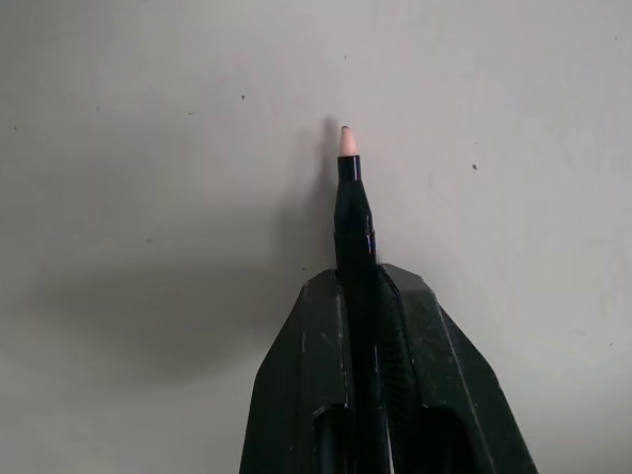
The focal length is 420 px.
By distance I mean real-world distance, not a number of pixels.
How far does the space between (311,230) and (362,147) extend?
0.024m

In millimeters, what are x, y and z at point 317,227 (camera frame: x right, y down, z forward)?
(1, -2, 108)

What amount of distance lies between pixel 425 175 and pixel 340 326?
0.053m

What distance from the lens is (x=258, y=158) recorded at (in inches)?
4.09

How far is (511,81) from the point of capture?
102 mm

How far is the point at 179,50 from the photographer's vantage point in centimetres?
9.8

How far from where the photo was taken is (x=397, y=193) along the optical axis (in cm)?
10.7

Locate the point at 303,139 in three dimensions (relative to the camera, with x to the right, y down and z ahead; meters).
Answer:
(-0.003, -0.024, 0.103)

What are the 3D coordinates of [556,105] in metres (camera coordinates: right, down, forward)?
(0.061, -0.033, 0.104)

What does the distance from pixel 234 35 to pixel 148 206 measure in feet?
0.153

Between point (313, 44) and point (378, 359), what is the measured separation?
0.074 meters

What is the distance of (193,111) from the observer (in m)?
0.101

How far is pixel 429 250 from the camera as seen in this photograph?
111 mm

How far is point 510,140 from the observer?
0.346 ft

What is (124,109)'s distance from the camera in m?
0.101

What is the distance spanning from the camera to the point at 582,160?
0.353 ft

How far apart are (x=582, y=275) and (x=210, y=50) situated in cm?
11.5

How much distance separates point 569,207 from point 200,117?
9.9cm
